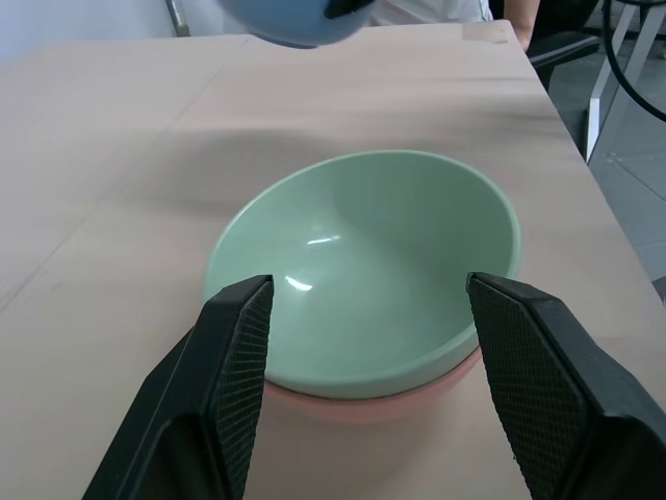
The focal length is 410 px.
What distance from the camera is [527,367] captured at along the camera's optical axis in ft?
0.24

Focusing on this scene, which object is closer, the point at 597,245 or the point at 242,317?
the point at 242,317

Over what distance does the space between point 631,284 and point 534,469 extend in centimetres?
20.6

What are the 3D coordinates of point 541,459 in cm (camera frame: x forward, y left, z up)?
(6.7, -3.4, -3.4)

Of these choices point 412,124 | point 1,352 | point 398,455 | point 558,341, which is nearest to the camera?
point 558,341

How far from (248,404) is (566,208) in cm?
27.5

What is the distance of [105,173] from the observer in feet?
1.26

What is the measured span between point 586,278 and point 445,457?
0.14 metres

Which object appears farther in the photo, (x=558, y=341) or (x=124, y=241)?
(x=124, y=241)

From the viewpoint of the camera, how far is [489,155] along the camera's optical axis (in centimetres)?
33.7

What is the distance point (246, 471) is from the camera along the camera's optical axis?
2.81 inches

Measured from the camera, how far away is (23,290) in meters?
0.28

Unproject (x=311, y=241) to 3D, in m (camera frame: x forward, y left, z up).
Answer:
(0.237, 0.012, 0.006)

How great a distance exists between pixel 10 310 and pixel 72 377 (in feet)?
0.29

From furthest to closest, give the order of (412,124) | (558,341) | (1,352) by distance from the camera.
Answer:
(412,124) > (1,352) > (558,341)

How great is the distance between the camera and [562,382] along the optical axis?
0.06 metres

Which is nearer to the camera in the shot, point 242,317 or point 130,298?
point 242,317

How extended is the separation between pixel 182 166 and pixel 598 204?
33.8 centimetres

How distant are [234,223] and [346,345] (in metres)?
0.08

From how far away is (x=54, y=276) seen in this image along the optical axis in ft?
0.93

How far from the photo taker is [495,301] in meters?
0.09

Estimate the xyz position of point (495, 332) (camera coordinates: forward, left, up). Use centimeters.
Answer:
(8.7, -3.5, -1.7)

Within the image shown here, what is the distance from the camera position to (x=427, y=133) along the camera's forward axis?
373mm
